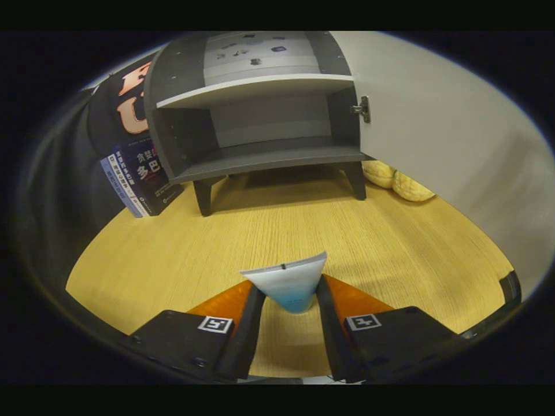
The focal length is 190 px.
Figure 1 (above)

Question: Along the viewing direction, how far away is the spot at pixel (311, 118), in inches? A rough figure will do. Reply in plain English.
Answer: From the viewpoint of this photo, the spot at pixel (311, 118) is 16 inches away.

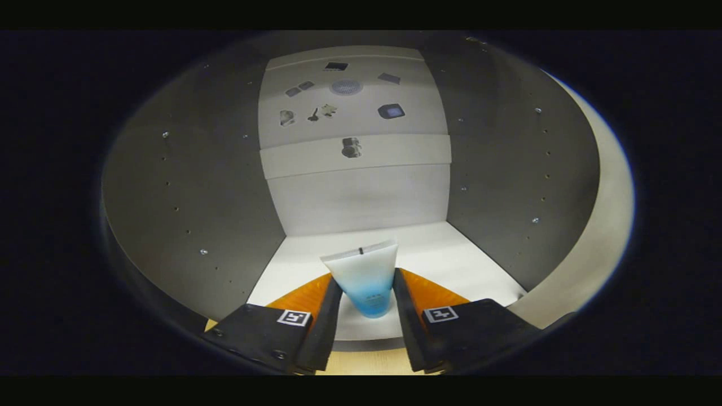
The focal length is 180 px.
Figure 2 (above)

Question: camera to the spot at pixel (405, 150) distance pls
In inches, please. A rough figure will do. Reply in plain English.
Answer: The spot at pixel (405, 150) is at a depth of 12 inches.

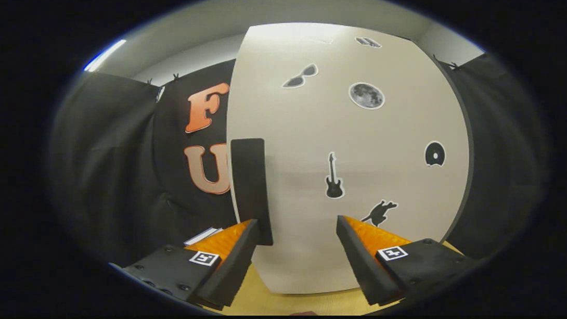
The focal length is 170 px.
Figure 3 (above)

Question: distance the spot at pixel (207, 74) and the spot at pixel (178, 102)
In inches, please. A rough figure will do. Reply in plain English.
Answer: In the real scene, the spot at pixel (207, 74) and the spot at pixel (178, 102) are separated by 9 inches, point to point.

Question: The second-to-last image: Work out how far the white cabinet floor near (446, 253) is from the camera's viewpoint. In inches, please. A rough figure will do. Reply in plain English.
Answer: The camera is separated from the white cabinet floor near (446, 253) by 10 inches.

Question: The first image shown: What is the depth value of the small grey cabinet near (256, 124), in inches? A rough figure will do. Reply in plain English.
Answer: The range from the camera to the small grey cabinet near (256, 124) is 16 inches.

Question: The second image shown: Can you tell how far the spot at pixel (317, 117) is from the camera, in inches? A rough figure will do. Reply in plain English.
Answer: The spot at pixel (317, 117) sits 12 inches from the camera.

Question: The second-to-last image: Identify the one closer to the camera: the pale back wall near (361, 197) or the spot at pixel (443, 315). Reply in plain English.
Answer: Of the pale back wall near (361, 197) and the spot at pixel (443, 315), nearest the camera position is the spot at pixel (443, 315).

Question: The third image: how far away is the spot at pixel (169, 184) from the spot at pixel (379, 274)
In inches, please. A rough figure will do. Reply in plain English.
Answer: Going straight from the spot at pixel (379, 274) to the spot at pixel (169, 184) covers 39 inches.

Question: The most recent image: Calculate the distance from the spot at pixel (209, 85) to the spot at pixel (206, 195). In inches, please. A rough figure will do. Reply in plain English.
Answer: The spot at pixel (206, 195) lies at a distance from the spot at pixel (209, 85) of about 24 inches.

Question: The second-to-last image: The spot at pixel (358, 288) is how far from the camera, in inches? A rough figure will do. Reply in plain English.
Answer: Relative to the camera, the spot at pixel (358, 288) sits at a depth of 5 inches.

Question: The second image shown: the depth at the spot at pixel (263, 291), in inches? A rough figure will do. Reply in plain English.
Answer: The scene depth at the spot at pixel (263, 291) is 8 inches.

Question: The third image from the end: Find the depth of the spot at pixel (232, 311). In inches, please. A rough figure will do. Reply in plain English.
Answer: The estimated depth of the spot at pixel (232, 311) from the camera is 4 inches.

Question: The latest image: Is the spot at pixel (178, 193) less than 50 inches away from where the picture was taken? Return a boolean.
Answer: True

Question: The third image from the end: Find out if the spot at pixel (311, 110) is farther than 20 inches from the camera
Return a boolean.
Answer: False

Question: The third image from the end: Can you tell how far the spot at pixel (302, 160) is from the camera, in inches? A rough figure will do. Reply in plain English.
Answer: The camera sees the spot at pixel (302, 160) at a depth of 10 inches.

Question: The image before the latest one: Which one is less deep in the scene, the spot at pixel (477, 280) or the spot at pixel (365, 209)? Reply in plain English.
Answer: Of the two, the spot at pixel (477, 280) and the spot at pixel (365, 209), the one nearest the camera is the spot at pixel (477, 280).

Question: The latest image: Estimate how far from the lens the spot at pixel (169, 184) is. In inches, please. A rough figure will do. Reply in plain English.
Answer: The spot at pixel (169, 184) has a depth from the camera of 30 inches.

